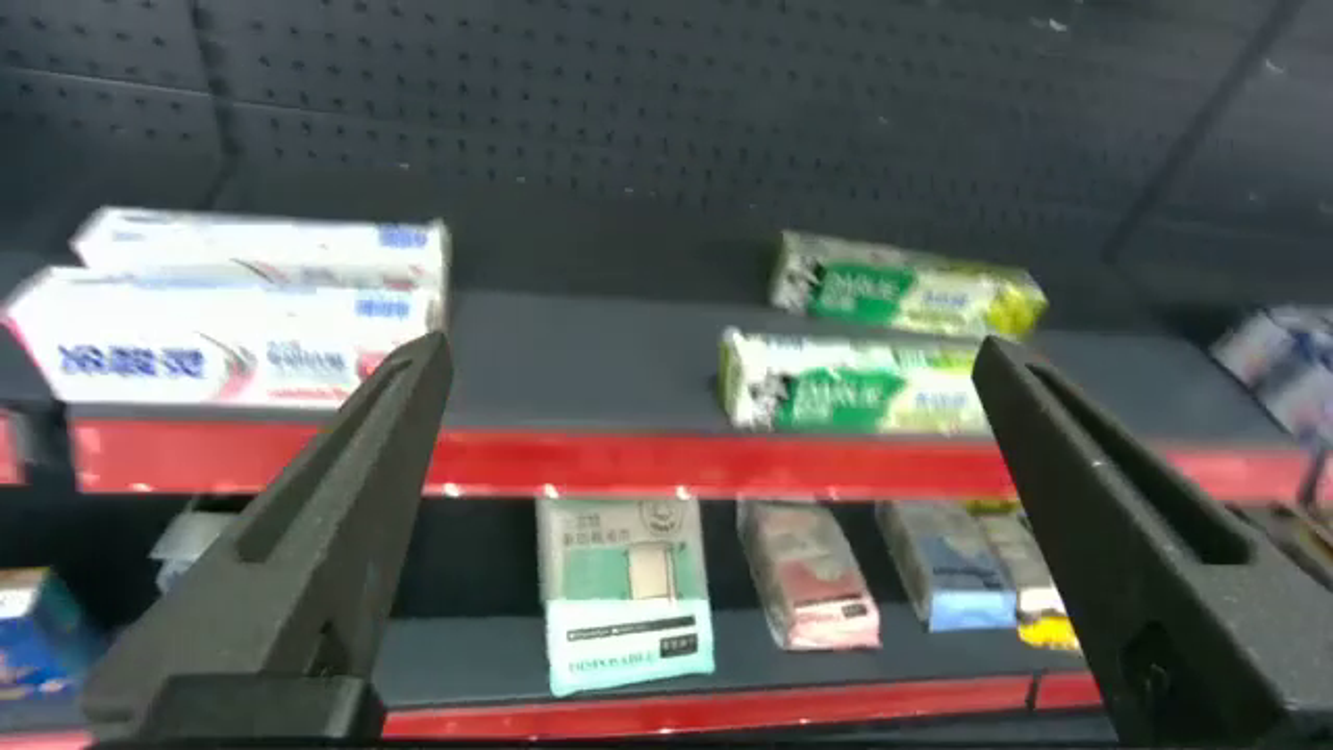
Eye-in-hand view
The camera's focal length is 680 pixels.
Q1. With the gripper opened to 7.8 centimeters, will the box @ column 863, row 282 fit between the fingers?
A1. Yes.

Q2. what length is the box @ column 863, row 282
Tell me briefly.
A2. The object referred to as the box @ column 863, row 282 is roughly 22.2 centimeters long.

